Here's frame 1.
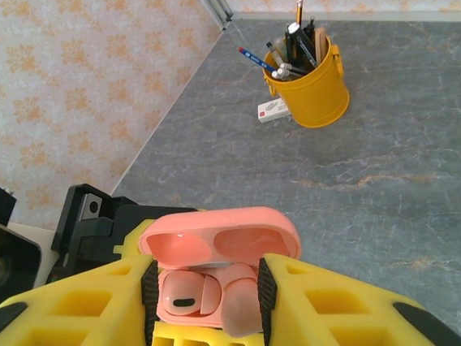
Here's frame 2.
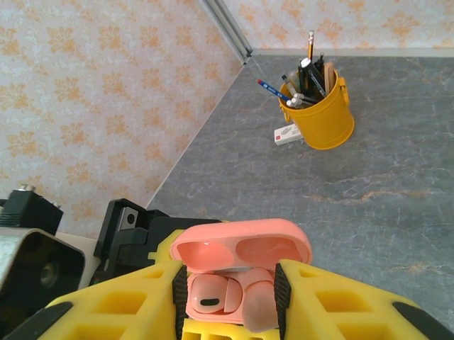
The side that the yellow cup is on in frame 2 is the right.
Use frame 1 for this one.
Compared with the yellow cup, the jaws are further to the left in the image.
